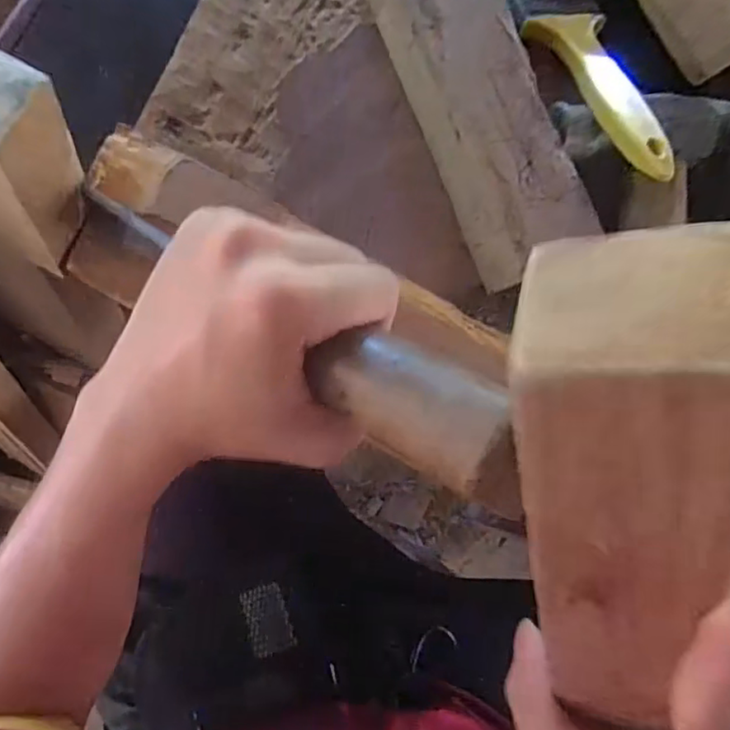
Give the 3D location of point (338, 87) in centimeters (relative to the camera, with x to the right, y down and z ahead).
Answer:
(-1.6, -14.4, 32.1)

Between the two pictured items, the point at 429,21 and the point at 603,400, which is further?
the point at 429,21

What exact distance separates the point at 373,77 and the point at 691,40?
0.508 ft

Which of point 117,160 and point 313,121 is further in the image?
point 313,121

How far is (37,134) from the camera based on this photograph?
0.22 meters

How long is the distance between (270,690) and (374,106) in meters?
0.36

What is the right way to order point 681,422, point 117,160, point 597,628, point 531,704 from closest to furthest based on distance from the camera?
point 681,422
point 597,628
point 531,704
point 117,160

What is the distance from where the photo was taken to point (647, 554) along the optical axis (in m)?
0.15

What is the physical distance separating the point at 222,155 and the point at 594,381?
0.24 m

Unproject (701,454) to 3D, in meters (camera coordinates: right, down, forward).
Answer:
(0.064, 0.018, 0.122)

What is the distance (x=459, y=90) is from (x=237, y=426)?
19.3 cm

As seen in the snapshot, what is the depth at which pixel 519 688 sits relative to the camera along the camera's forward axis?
23.5 cm

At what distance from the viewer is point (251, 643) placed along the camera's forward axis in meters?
0.39

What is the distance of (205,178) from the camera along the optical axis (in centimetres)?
27.2

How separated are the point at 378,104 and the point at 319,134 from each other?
3.5cm

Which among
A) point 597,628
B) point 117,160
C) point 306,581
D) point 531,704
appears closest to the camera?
point 597,628

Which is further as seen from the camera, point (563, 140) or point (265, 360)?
point (563, 140)

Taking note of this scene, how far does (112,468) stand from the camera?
208mm

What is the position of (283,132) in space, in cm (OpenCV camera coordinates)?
(-4.4, -11.9, 31.2)

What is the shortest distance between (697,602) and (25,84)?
271 mm

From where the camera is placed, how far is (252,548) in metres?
0.42

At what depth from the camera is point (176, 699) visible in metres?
0.37

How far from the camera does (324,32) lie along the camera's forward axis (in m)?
0.32
